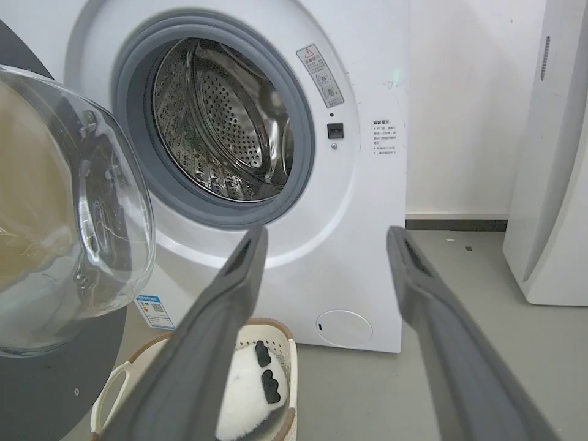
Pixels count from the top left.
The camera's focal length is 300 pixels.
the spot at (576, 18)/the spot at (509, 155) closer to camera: The spot at (576, 18).
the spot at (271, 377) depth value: 0.51 meters.
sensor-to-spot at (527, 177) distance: 0.63 meters.
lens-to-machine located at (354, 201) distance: 0.45 meters.
